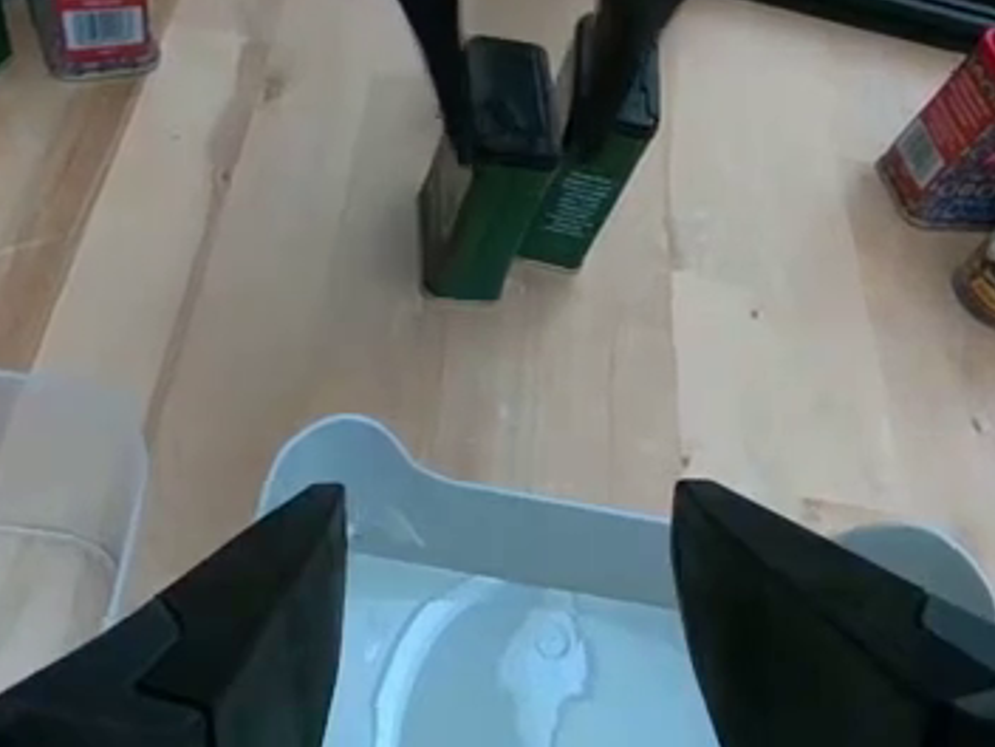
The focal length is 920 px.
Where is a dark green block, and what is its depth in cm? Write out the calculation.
Location: (479, 199)
Endpoints: (454, 297), (529, 42)
Apparent size = sqrt((529 - 454)^2 + (297 - 42)^2) = 266 px
Actual size: about 9.6 cm
Distance = focal length * actual size / apparent size = 920 * 9.6 / 266 = 33.2 cm
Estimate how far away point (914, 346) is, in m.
0.40
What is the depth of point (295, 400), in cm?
32.3
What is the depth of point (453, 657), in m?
0.28
